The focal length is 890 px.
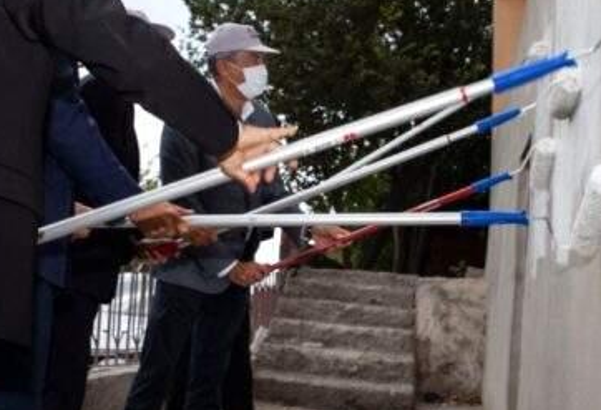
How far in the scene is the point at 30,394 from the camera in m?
2.26

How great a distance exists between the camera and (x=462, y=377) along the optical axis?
23.6 ft

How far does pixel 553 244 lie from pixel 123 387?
2.87 metres

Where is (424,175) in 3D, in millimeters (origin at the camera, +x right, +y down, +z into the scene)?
(1562, -377, 11191)

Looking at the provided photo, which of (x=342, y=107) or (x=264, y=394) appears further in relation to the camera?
(x=342, y=107)

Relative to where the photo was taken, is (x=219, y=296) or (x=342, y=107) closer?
(x=219, y=296)

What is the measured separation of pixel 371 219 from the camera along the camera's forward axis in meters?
2.28

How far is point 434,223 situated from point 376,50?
7.81 m

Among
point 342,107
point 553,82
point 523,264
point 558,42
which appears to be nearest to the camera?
point 553,82

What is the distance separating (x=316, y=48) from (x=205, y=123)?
839 centimetres

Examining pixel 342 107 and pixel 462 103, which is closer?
pixel 462 103

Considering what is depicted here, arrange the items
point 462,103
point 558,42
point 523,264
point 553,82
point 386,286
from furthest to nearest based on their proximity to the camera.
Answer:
1. point 386,286
2. point 523,264
3. point 558,42
4. point 553,82
5. point 462,103

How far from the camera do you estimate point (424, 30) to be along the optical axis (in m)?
10.7

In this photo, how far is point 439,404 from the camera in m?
7.05

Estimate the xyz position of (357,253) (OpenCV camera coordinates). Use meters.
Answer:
(0.81, 0.67, 12.49)

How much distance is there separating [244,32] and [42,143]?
207 cm

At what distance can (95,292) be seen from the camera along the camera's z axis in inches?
118

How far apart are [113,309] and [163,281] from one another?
2060 mm

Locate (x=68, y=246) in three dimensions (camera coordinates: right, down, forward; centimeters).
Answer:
(-72, 13, 280)

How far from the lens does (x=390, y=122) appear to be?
1950 millimetres

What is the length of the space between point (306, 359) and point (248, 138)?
529 cm

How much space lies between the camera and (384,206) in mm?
11909

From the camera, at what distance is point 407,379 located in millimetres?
6798
